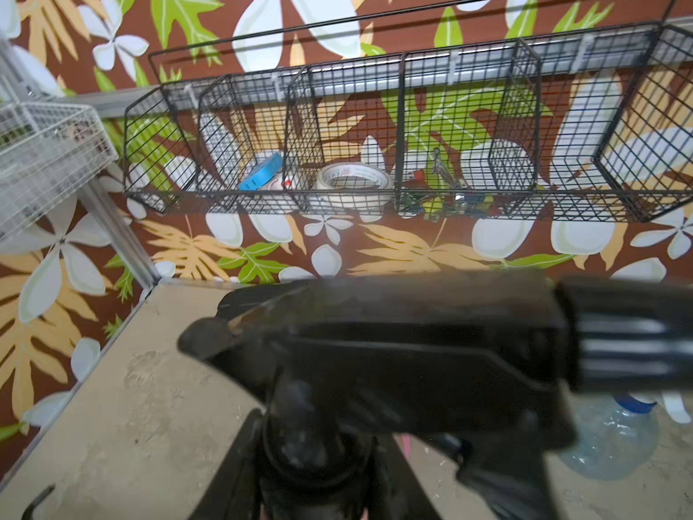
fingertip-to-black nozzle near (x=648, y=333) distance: 81 millimeters
